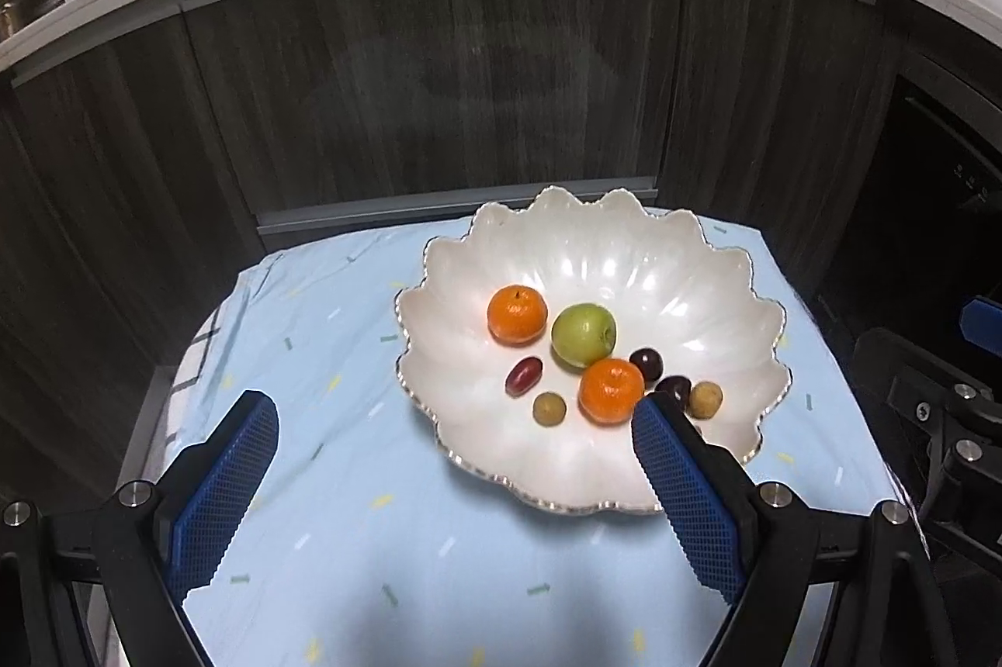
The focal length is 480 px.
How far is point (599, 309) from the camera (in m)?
0.342
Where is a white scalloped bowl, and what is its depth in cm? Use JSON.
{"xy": [682, 296], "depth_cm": 37.9}
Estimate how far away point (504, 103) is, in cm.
56.1
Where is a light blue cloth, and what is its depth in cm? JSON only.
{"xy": [384, 598], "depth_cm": 24.2}
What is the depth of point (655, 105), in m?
0.563
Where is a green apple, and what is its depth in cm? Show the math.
Pixel: (583, 332)
Opposite edges: (553, 349), (613, 318)
Span in pixels = √((613 − 553)² + (349 − 318)²) = 68 px
True span ≈ 5.0 cm
Distance = focal length × true span ÷ span in pixels = 480 × 5.0 ÷ 68 = 35.3 cm
